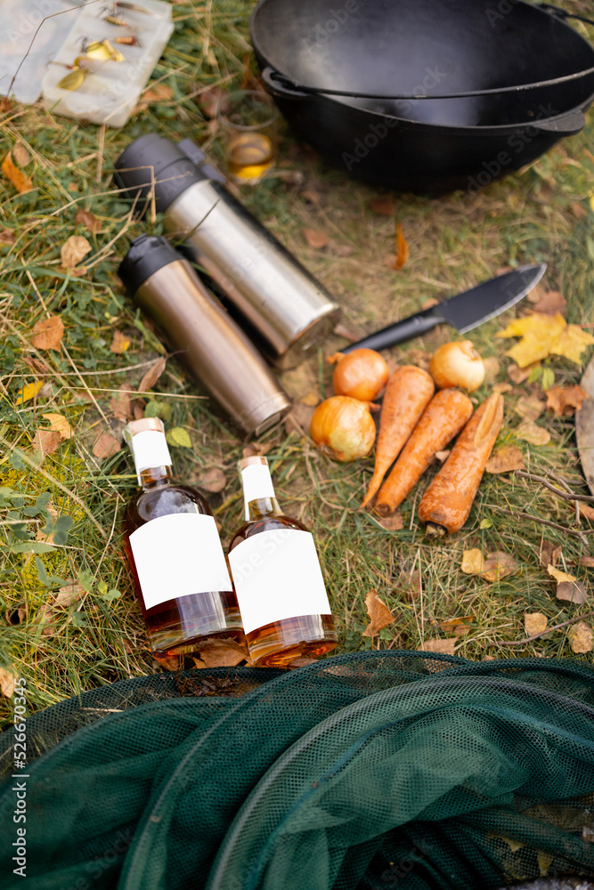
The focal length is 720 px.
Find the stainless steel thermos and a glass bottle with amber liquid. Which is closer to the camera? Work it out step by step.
Stainless steel thermos: at (231, 247), depth ≈ 76.4 cm
Glass bottle with amber liquid: at (175, 553), depth ≈ 59.2 cm
Comparison: 59.2 < 76.4
Closer to the camera: glass bottle with amber liquid
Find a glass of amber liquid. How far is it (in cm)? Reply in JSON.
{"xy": [248, 134], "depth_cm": 84.6}
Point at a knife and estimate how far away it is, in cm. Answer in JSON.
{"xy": [459, 309], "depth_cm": 81.5}
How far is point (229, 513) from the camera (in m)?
0.740
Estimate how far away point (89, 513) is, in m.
0.675
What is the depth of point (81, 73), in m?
0.791
